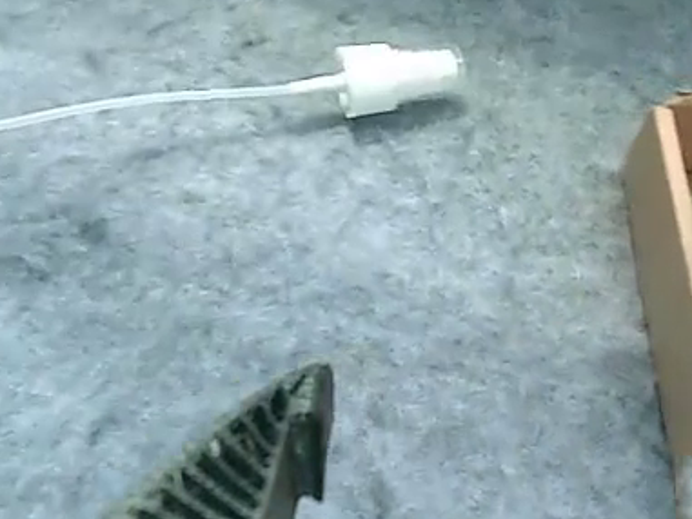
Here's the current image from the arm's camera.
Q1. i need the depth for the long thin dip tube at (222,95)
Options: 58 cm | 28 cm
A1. 28 cm

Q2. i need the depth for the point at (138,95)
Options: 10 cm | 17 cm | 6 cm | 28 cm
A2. 28 cm

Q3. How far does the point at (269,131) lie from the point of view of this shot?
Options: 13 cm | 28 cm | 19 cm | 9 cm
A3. 28 cm

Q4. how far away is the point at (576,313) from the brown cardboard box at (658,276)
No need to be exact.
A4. 3 cm.

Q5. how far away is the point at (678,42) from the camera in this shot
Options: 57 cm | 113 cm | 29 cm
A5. 29 cm

